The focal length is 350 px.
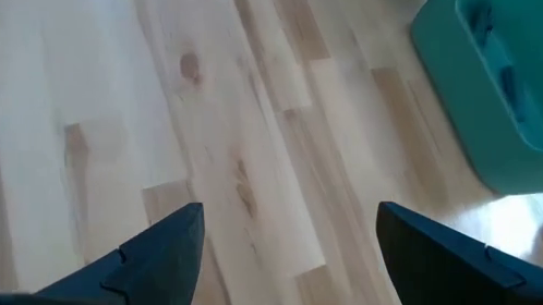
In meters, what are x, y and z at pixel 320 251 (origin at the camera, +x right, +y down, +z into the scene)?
(0.041, 0.084, 0.302)

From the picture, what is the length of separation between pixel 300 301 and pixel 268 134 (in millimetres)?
144

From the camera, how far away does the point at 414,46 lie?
0.428 m

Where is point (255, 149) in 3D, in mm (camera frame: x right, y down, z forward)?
(-14, -2, 312)

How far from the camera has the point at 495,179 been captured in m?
0.368

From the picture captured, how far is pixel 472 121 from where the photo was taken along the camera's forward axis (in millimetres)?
373

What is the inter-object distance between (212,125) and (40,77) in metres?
0.138

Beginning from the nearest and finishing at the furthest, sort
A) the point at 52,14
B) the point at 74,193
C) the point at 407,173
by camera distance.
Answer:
1. the point at 74,193
2. the point at 52,14
3. the point at 407,173

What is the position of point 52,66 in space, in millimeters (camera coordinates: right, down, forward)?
(-175, -68, 276)

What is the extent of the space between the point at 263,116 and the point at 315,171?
0.070 metres

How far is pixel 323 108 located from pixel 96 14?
224 millimetres

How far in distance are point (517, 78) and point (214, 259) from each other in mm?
452

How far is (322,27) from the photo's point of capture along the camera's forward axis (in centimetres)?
38.8

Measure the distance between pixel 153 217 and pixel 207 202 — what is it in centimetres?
4.3

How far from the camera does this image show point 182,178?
28.2 cm

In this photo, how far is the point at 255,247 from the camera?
0.931ft

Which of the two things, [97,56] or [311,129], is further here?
[311,129]

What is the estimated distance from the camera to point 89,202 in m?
0.253

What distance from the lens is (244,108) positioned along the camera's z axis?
0.322 metres

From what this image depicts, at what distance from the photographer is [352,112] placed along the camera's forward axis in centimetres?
36.3

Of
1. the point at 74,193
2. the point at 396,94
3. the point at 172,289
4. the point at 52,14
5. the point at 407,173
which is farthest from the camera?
the point at 396,94

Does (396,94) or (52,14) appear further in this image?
(396,94)

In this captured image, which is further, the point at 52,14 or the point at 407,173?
the point at 407,173
